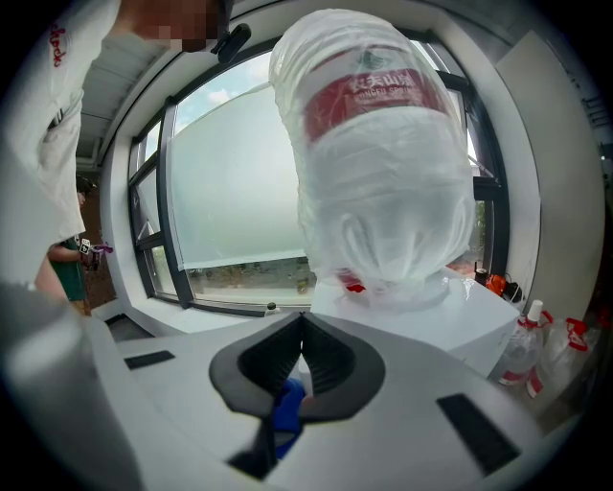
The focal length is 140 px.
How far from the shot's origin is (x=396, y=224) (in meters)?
0.116

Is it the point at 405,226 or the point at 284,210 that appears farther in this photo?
the point at 284,210

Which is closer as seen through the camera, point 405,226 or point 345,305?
point 405,226

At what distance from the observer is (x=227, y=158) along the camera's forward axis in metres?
0.839

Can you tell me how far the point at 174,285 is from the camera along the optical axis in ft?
3.420

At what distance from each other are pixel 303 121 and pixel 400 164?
132mm

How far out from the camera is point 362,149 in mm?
110

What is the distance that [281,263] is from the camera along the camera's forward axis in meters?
1.212

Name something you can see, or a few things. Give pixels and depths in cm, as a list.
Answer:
- wrapped bottle (378, 162): 10.7 cm

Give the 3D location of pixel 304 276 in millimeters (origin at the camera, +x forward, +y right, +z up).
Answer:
(1162, -13, -269)

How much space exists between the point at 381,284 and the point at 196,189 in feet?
4.288

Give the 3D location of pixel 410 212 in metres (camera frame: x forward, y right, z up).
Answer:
(0.108, 0.090, 0.027)

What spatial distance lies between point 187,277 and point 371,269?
1.576 meters

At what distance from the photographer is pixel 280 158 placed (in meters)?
0.781

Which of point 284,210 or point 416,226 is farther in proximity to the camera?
point 284,210

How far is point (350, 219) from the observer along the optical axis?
13.8cm

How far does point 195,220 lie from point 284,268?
0.832 metres

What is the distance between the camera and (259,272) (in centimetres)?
128.6
